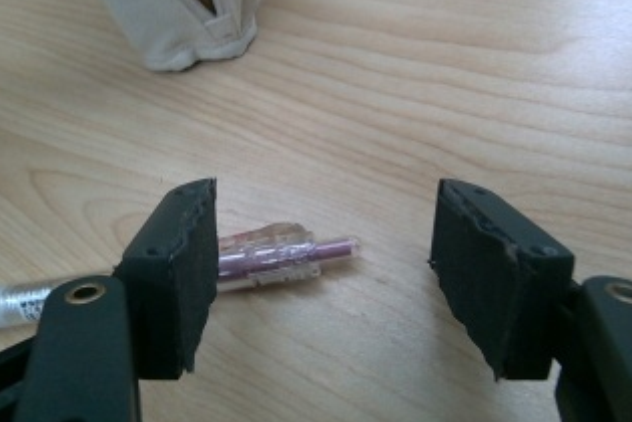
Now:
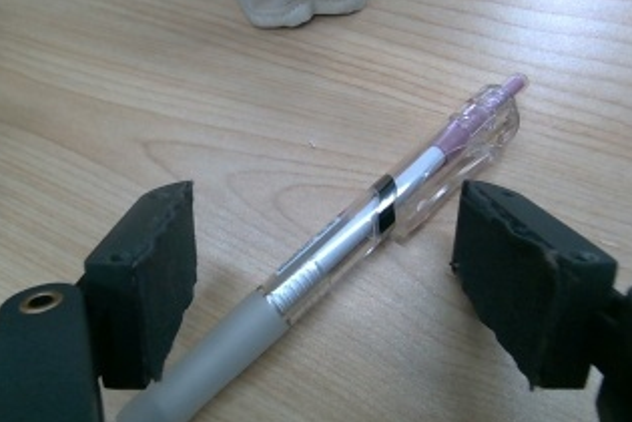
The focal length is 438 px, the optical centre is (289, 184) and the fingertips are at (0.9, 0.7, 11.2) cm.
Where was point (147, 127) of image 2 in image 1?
[38, 157]
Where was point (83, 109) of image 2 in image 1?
out of view
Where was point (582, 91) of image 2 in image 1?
[409, 133]
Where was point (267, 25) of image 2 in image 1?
[156, 69]
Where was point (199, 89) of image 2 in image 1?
[88, 125]
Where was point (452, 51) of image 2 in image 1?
[307, 94]
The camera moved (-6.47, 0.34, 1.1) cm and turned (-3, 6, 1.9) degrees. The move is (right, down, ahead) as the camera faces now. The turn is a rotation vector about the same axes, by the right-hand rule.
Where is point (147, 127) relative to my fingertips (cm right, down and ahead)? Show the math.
Same point in image 1: (38, 157)
Lens distortion: small
With the camera's turn undone = (38, 157) rotated by (3, -6, -1.9) degrees = (-30, 141)
Shift in x = -30 - 147 = -177 px
Pixels from centre = -30 - 289 = -319 px
Depth = (focal length × move right - pixels from centre × move ahead) / shift = (438 × (-6.47) - (-319) × 1.1) / (-177) = (-2833.86 - (-350.9)) / (-177) = -2482.96 / (-177) = 14.0 cm
Right of the camera = (x - centre x) × depth / focal length = (147 - 289) × 14.0 / 438 = -4.5 cm
Down from the camera = (y - centre y) × depth / focal length = (127 - 184) × 14.0 / 438 = -1.8 cm
From the fingertips = (right, down, depth) - fingertips = (-4.5, -1.8, 14.0) - (0.9, 0.7, 11.2) = (-5.4, -2.5, 2.8) cm
If I closed now, would that point be between the fingertips? no
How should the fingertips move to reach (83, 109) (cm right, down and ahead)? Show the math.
Same point in image 1: out of view, so can't triangulate
Estimated depth ≈ 14.7 cm
Right of the camera = (x - centre x) × depth / focal length = (83 - 289) × 14.7 / 438 = -6.9 cm
Down from the camera = (y - centre y) × depth / focal length = (109 - 184) × 14.7 / 438 = -2.5 cm
From the fingertips = (right, down, depth) - fingertips = (-6.9, -2.5, 14.7) - (0.9, 0.7, 11.2) = (-7.8, -3.2, 3.5) cm
If I closed now, would that point be between the fingertips? no
